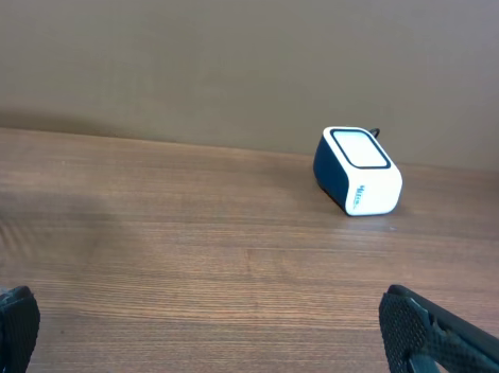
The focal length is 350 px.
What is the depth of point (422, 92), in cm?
59.9
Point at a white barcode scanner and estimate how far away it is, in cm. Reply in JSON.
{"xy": [357, 175], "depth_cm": 45.8}
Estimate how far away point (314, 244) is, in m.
0.415
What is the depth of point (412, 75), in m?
0.583
